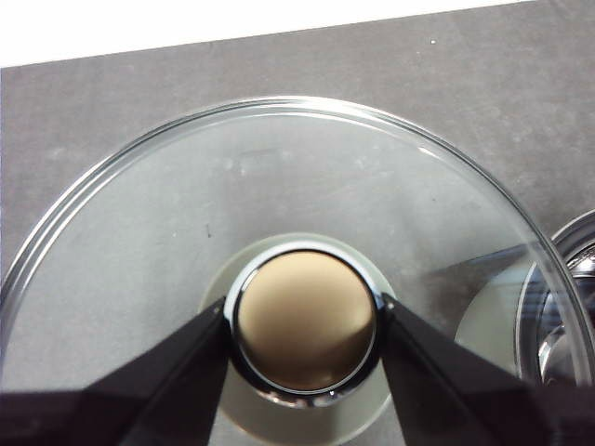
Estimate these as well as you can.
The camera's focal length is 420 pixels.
**Between point (x=509, y=376) and the lid at pixel (x=140, y=233), what's the distance? Reply in plain English.**
Roughly 40.7 cm.

**Tell me how much more distant the lid at pixel (x=140, y=233) is than point (x=509, y=376). Reply in plain English.**
Close to 34.9 cm.

**Point (x=16, y=59) is less than 20 cm from camera, true? Write 1 for yes and 0 for no.**
0

**Would you say point (x=290, y=385) or point (x=63, y=88) is farther from the camera? Reply in plain English.**
That would be point (x=63, y=88).

**what depth is point (x=546, y=72) at
Reply in plain English.**
I'd say 53.4 cm.

**Which is further into the scene, point (x=126, y=422) or point (x=201, y=151)? Reply in plain English.**
The farther one is point (x=201, y=151).

**In the actual world, point (x=290, y=385) is how far from point (x=16, y=59)? Reply in plain English.**
62.0 cm or so.

